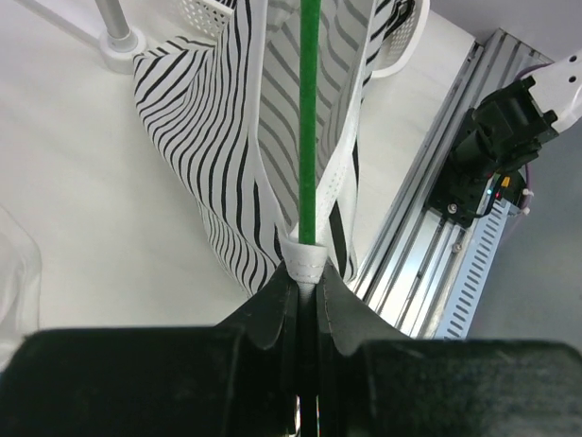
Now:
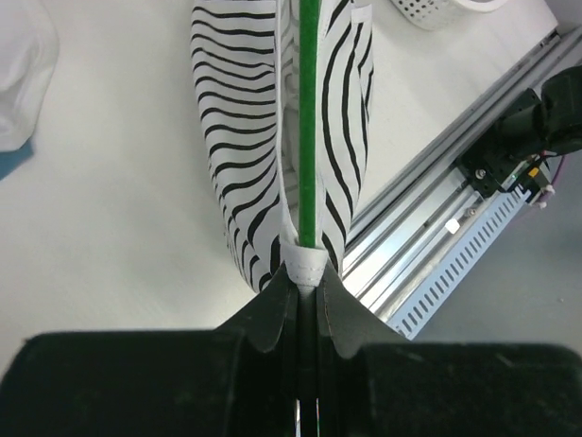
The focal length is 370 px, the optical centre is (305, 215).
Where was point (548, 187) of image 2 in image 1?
[524, 192]
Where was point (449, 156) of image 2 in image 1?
[418, 201]
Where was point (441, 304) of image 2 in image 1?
hidden
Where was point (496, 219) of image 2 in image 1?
[486, 244]
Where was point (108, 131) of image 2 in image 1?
[102, 310]
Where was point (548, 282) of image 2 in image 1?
[562, 282]
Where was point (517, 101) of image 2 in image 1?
[462, 126]
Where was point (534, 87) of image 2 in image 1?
[474, 105]
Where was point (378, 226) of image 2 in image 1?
[373, 296]
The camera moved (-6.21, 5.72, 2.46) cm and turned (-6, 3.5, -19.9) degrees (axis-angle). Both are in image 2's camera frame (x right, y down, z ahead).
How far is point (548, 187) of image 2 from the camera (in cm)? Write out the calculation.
Match in image 1: (524, 192)
Lens distortion: small
Without the rotation = (524, 192) rotated by (6, -3.5, 19.9) degrees = (497, 225)
Parallax in x = 497 − 548 = -51 px
Pixels from centre = 497 − 305 = 192 px
Depth = (focal length × move right − pixels from centre × move ahead) ÷ parallax = (370 × (-6.21) − 192 × 2.46) ÷ (-51) = (-2297.7 − 472.32) ÷ (-51) = -2770.02 ÷ (-51) = 54.3 cm
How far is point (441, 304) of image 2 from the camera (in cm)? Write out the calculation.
Match in image 1: hidden, so can't triangulate
Depth ≈ 45.2 cm
